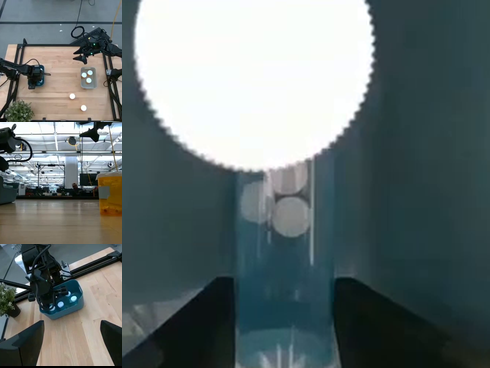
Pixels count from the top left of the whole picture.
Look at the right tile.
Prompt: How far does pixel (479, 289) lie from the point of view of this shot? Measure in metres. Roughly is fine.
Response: 0.09 metres

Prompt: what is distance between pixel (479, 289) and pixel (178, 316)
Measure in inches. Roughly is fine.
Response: 2 inches

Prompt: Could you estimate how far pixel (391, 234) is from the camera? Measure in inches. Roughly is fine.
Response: 4 inches

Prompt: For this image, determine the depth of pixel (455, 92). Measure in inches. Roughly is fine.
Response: 3 inches

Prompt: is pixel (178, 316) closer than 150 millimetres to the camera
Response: yes

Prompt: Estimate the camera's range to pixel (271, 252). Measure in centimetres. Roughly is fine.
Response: 9 centimetres

